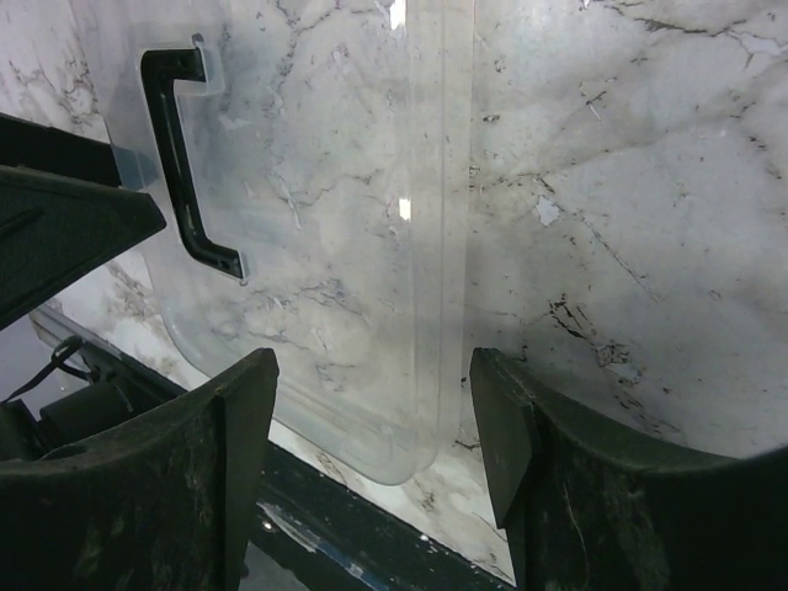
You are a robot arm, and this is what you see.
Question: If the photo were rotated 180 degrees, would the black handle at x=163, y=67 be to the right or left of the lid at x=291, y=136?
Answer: Right.

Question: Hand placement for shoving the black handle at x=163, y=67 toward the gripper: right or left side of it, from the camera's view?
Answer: Left.

